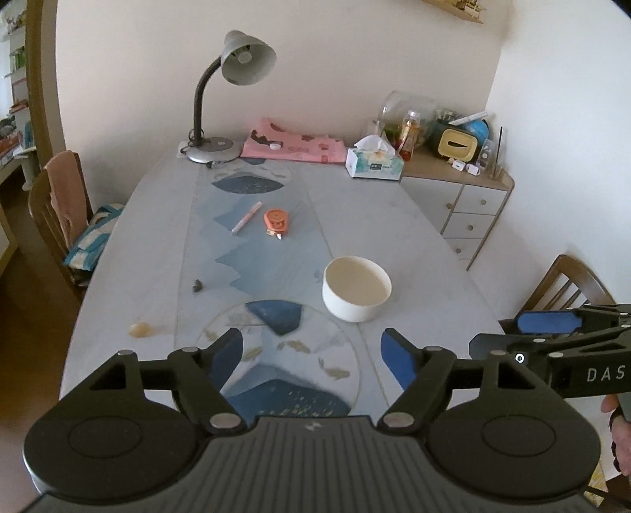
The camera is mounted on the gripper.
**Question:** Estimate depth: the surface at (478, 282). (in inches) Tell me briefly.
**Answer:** Around 52.8 inches.

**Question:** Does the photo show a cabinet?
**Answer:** yes

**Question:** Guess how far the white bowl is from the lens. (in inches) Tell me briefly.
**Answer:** Looks like 20.8 inches.

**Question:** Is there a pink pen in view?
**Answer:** yes

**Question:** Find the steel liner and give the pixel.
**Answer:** I can't spot any steel liner.

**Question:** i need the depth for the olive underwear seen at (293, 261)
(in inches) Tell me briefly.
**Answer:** I can't see the olive underwear here.

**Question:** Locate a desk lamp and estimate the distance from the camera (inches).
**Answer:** (213, 150), 33.6 inches

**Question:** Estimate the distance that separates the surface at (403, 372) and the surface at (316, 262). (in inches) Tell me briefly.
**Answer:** roughly 18.8 inches

